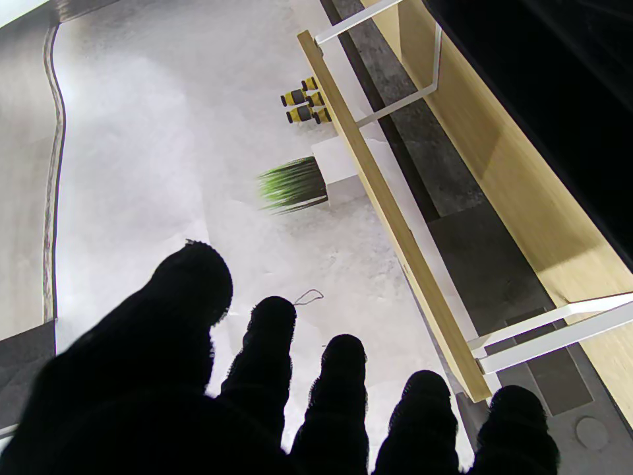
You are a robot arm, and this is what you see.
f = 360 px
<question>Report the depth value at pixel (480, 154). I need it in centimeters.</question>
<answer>Approximately 42 centimeters</answer>
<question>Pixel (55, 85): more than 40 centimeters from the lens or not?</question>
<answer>Yes</answer>
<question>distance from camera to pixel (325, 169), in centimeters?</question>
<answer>Approximately 61 centimeters</answer>
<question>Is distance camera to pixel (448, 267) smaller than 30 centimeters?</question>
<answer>No</answer>
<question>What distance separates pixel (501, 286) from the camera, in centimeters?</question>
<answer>Approximately 51 centimeters</answer>
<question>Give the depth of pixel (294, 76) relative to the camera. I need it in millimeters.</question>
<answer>Approximately 696 millimeters</answer>
